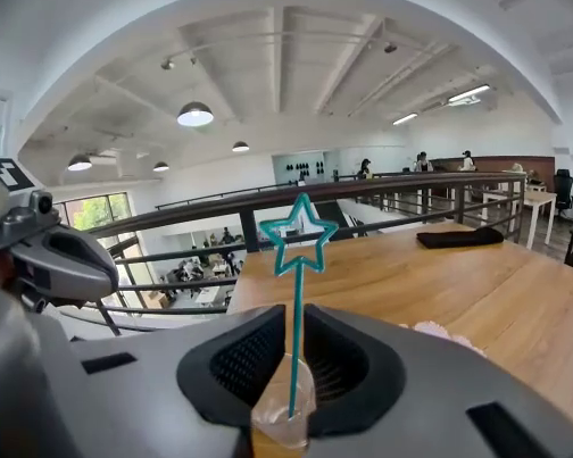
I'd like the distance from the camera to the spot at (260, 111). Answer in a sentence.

The spot at (260, 111) is at a depth of 4.296 m.

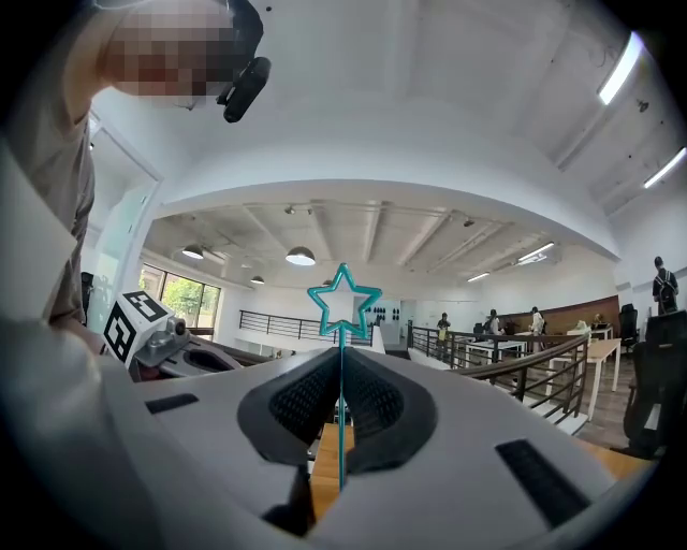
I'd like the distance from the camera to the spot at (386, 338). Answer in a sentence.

The spot at (386, 338) is at a depth of 5.304 m.

